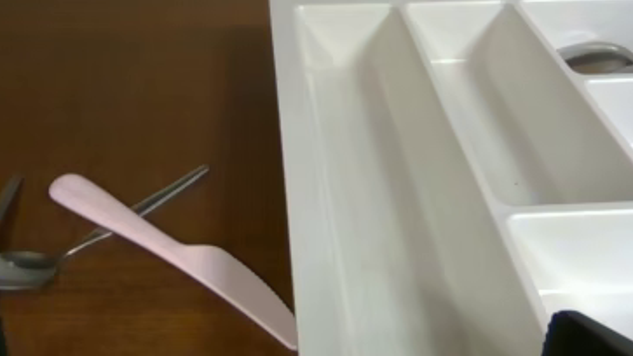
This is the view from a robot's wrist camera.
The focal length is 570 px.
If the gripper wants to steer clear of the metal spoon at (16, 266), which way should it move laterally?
right
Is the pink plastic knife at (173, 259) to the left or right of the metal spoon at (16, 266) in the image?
right
